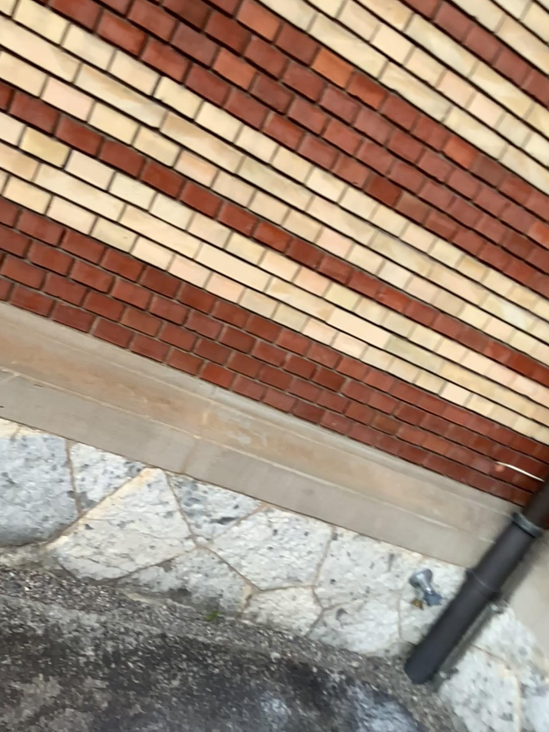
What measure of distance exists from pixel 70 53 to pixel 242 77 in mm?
460

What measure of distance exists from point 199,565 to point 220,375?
0.73 meters

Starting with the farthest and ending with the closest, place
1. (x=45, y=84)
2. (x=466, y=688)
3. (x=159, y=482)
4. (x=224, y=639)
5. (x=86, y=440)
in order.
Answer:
(x=466, y=688), (x=224, y=639), (x=159, y=482), (x=86, y=440), (x=45, y=84)

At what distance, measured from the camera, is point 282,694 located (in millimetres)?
2284

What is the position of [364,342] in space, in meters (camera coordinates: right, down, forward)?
(0.32, -0.08, 2.27)

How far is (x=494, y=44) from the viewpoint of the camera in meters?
1.93

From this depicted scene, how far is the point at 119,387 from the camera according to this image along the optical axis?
205cm

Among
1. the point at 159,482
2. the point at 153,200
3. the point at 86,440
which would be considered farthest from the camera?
the point at 159,482

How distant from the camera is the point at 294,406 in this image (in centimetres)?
231

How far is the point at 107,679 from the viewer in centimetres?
197

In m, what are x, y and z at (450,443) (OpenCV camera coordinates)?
(0.70, 0.30, 2.56)

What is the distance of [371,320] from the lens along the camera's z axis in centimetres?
224

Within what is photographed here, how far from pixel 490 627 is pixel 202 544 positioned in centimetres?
122

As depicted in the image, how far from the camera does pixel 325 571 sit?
255 centimetres

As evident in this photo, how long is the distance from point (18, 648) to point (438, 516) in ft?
5.18

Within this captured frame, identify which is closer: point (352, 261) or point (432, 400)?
point (352, 261)

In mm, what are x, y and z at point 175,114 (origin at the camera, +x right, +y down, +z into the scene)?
(-278, -701, 1790)

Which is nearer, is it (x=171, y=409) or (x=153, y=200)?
(x=153, y=200)

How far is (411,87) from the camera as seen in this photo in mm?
1927

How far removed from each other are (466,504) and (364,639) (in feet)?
2.38

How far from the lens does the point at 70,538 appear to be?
2187mm

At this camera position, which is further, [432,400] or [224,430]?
[432,400]

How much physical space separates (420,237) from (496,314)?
17.7 inches
